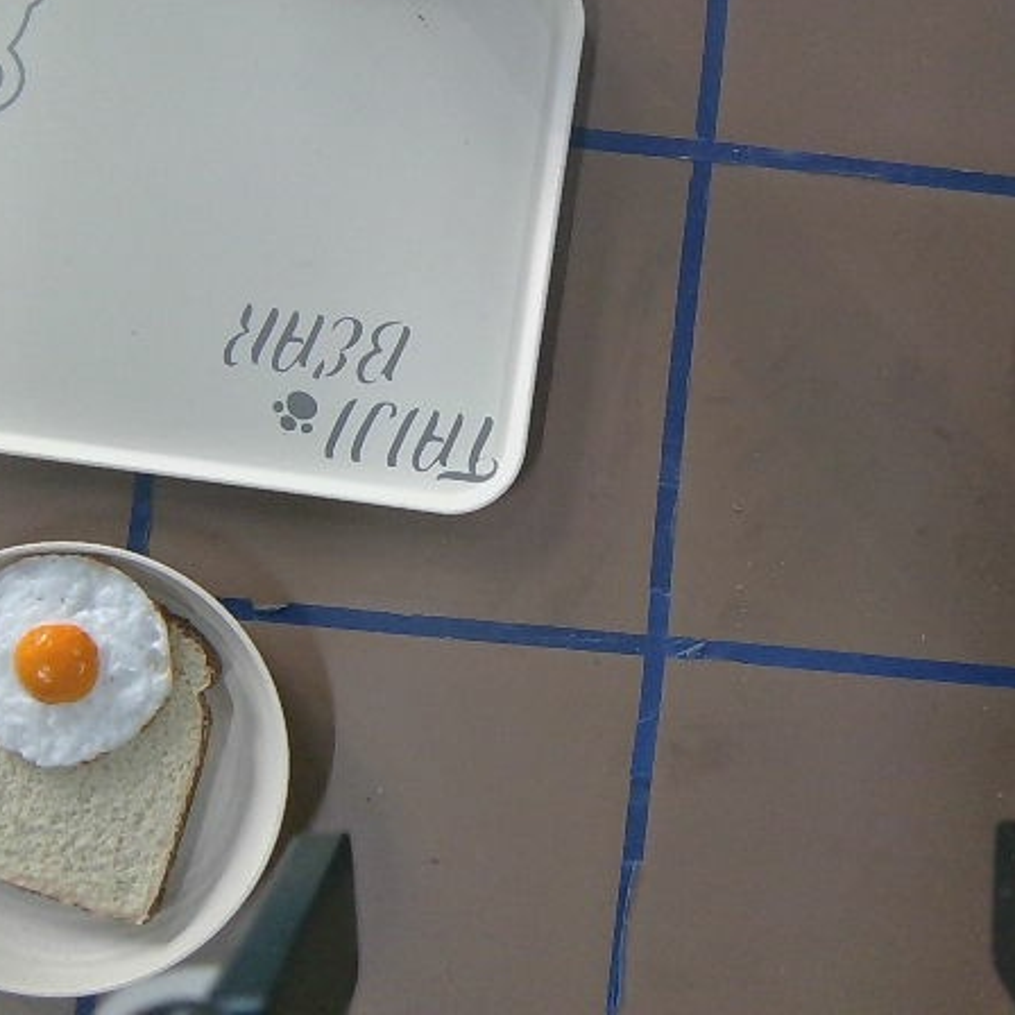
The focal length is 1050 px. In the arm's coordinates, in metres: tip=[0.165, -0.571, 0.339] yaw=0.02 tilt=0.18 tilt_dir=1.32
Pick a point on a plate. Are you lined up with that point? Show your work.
Plate: at (3, 936)
Where the gripper would land: (585, 650)
Gap right in the picture ≈ -0.264 m
Gap up in the picture ≈ -0.122 m
Picture right, in the arm's axes = (cos(yaw), sin(yaw)) = (cos(0.02), sin(0.02)) = (1.000, 0.020)
Picture up, in the arm's axes = (-sin(yaw), cos(yaw)) = (-0.020, 1.000)
Move = gap right · picture right + gap up · picture up = -0.264 · (1.000, 0.020) + (-0.122) · (-0.020, 1.000) = (-0.262, -0.127) m
New position = tip + move = (0.165, -0.571) + (-0.262, -0.127) = (-0.097, -0.698) m
Distance to move = √((-0.262)² + (-0.127)²) = 0.291 m
Lined up (within 0.02 m)? 0.291 ≥ 0.02, so no
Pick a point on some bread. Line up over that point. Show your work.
Bread: at (82, 834)
Where the gripper would land: (585, 650)
Gap right in the picture ≈ -0.226 m
Gap up in the picture ≈ -0.075 m
Picture right, in the arm's axes = (cos(yaw), sin(yaw)) = (cos(0.02), sin(0.02)) = (1.000, 0.020)
Picture up, in the arm's axes = (-sin(yaw), cos(yaw)) = (-0.020, 1.000)
Move = gap right · picture right + gap up · picture up = -0.226 · (1.000, 0.020) + (-0.075) · (-0.020, 1.000) = (-0.225, -0.080) m
New position = tip + move = (0.165, -0.571) + (-0.225, -0.080) = (-0.060, -0.651) m
Distance to move = √((-0.225)² + (-0.080)²) = 0.239 m
Lined up before the move (within 0.02 m)? 0.239 ≥ 0.02, so no
